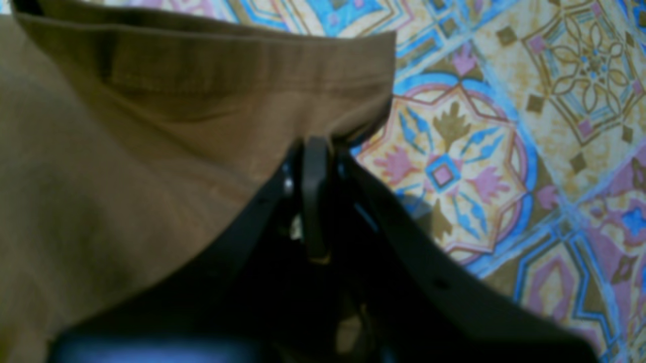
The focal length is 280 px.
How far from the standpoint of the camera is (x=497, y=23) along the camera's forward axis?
0.122 meters

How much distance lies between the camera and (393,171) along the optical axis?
4.74 inches

